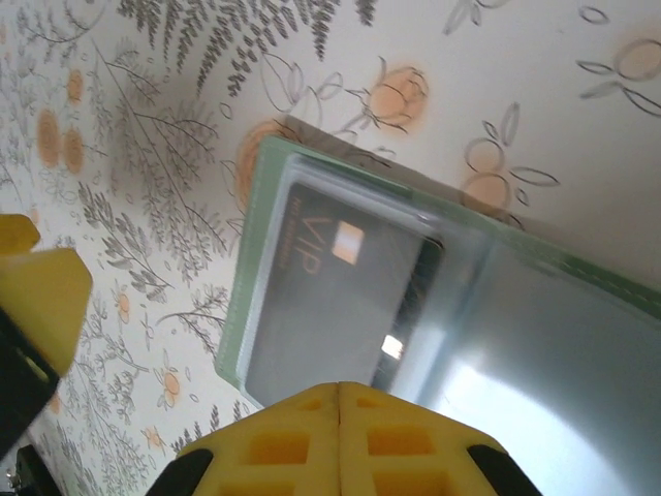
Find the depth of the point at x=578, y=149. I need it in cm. 9.3 cm
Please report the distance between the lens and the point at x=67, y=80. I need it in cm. 24.7 cm
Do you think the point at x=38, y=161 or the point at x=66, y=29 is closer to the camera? The point at x=66, y=29
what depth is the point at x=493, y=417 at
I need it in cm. 11.1 cm
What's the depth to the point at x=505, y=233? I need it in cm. 10.4 cm
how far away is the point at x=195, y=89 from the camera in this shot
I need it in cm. 17.4 cm
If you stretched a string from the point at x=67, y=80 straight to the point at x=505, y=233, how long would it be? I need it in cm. 27.3 cm
